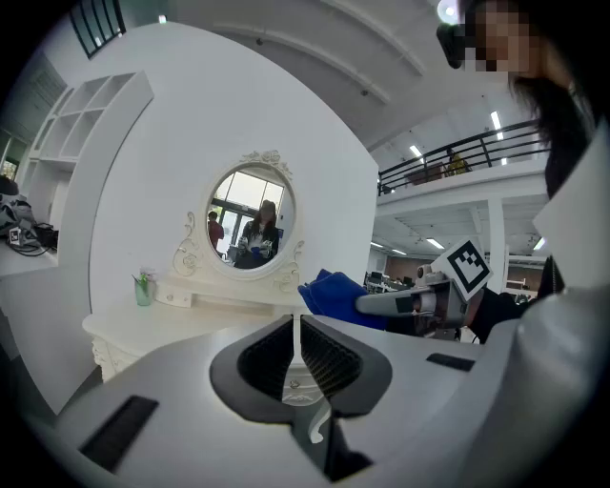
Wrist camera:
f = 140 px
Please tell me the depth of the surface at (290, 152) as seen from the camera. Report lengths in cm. 76.7 cm
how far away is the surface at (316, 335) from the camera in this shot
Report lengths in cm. 8.5 cm
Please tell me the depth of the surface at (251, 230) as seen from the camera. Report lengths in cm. 73.5 cm
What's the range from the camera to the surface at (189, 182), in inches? 22.1 in
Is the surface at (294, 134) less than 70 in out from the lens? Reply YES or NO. YES
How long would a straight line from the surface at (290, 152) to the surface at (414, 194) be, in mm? 2837 mm
